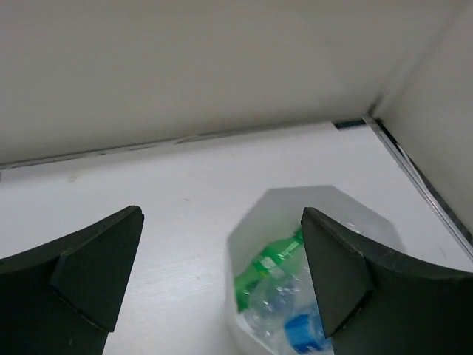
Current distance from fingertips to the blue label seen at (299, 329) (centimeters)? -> about 28.7 cm
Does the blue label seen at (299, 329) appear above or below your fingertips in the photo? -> below
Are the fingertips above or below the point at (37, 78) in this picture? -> below
